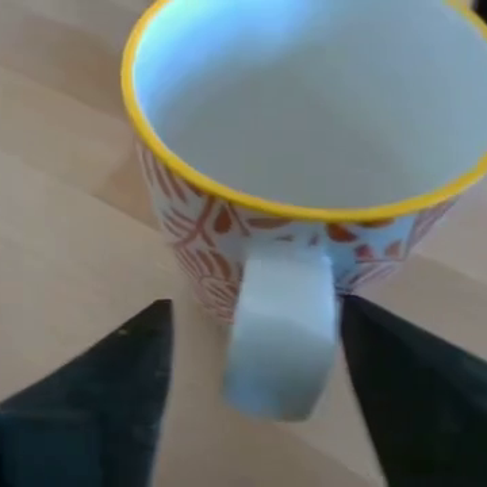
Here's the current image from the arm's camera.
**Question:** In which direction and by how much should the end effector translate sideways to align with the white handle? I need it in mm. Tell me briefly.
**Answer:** 2mm right, more or less.

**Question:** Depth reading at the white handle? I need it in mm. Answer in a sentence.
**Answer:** It's roughly 83mm from the lens.

